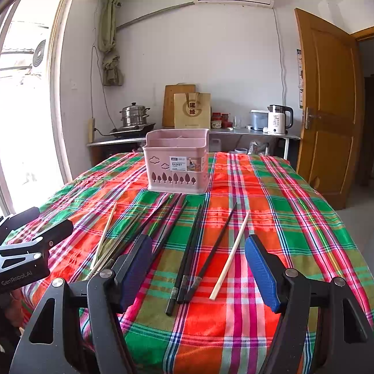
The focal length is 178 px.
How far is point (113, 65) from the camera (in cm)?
136.8
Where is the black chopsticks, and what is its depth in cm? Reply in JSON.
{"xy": [189, 253], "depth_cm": 24.9}
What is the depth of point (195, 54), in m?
1.380
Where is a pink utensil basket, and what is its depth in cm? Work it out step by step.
Pixel: (177, 165)
Endpoints: (145, 161), (208, 161)
Size in the image = 208 - 145 = 63 px
Physical size ≈ 14.8 cm
Depth = focal length * physical size / size in the image = 178 * 14.8 / 63 = 41.8 cm
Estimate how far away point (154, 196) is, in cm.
40.5
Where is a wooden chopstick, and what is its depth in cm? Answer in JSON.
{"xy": [231, 254], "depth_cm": 23.9}
